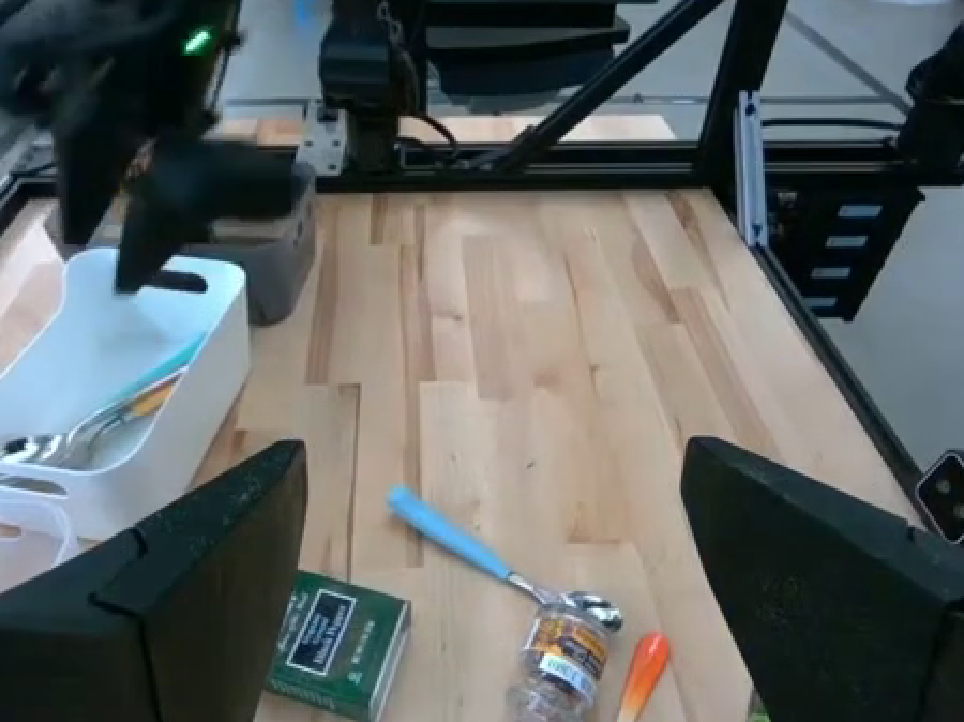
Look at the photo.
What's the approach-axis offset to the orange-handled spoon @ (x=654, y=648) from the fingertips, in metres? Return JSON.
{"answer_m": 0.196}
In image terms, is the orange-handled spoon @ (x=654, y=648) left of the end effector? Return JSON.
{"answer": false}
